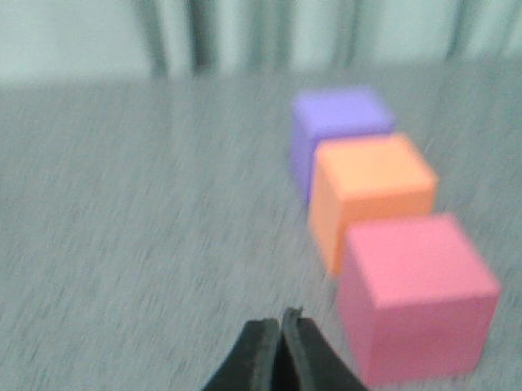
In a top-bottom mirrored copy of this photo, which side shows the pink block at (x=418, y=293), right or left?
Right.

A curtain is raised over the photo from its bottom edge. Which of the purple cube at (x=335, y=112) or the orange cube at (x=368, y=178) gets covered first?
The orange cube.

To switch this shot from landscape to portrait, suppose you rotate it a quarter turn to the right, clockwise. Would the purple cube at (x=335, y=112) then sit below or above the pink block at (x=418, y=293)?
Above.

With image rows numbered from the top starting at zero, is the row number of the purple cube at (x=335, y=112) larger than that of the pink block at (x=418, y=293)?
No.

